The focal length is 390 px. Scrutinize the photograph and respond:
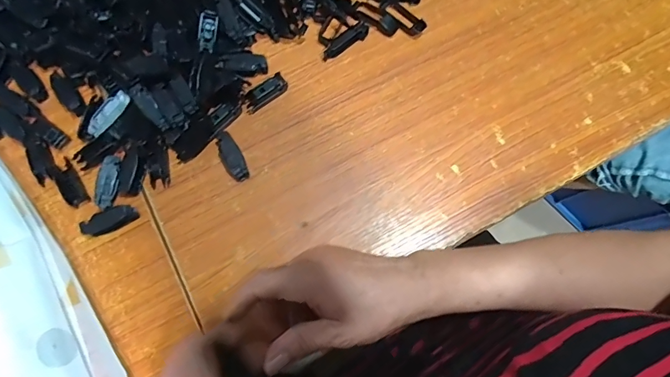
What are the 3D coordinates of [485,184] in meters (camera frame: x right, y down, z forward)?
(0.146, -0.004, 0.377)

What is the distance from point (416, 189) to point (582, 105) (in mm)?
193

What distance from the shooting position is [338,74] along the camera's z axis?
409mm

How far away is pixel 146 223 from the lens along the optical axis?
1.211 ft

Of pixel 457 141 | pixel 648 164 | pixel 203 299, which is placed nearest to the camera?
pixel 203 299

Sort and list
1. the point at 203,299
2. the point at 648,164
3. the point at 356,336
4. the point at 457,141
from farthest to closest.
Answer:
the point at 648,164 → the point at 457,141 → the point at 203,299 → the point at 356,336

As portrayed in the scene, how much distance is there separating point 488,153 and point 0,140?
1.598 feet

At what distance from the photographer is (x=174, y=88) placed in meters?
0.371

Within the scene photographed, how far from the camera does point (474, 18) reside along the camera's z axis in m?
0.422

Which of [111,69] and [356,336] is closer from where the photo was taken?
[356,336]

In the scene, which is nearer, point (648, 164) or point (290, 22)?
point (290, 22)

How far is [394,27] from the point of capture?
41.6 centimetres

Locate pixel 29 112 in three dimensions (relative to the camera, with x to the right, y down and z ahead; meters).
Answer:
(-0.310, -0.078, 0.394)

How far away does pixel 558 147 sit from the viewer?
38.3 cm

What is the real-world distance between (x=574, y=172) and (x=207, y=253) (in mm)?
360

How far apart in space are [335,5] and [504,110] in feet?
0.684

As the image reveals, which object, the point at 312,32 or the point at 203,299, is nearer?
the point at 203,299

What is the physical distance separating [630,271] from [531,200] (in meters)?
0.108

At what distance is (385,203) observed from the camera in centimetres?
37.8

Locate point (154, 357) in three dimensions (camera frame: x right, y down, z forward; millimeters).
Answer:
(-159, 148, 341)

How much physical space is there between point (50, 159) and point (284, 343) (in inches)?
11.60

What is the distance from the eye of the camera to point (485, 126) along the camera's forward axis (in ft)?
1.283

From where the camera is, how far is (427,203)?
374 mm
